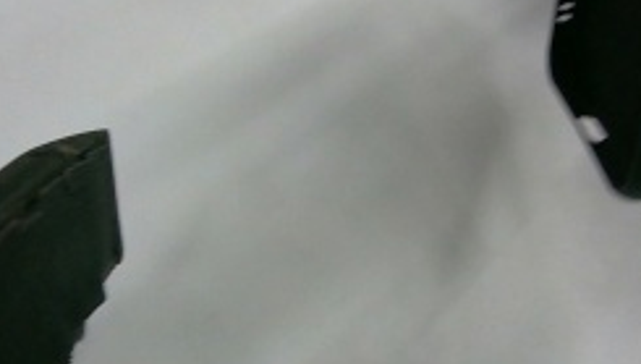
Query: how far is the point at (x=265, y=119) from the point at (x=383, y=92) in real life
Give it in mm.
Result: Roughly 55 millimeters.
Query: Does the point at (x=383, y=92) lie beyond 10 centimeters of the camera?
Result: Yes
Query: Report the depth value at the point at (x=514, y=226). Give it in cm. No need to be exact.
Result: 22 centimeters or so.
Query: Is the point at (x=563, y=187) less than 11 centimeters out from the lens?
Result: No
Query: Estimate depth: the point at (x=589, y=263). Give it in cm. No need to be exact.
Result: Roughly 21 centimeters from the viewpoint.
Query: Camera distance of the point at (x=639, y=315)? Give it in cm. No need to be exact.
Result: Close to 20 centimeters.
